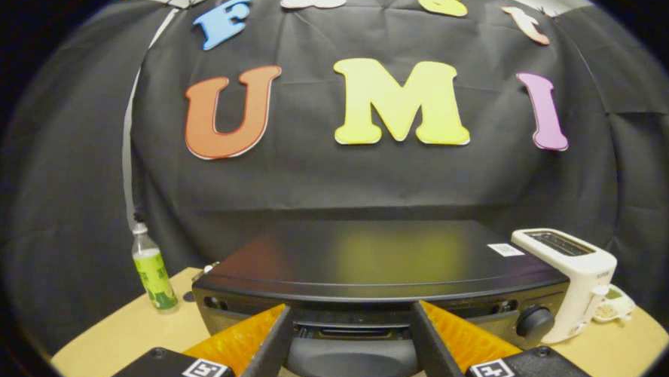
line length the green-labelled bottle at 154,274 to the control knob at 535,320	53 cm
estimated depth of the control knob at 535,320	12 cm
Euclidean distance the surface at 218,323 to the black toaster oven at 379,262	15 cm
nearer the camera, the green-labelled bottle at 154,274 or the black toaster oven at 379,262	the black toaster oven
deeper object, the surface at 361,82 vs the surface at 218,323	the surface at 361,82
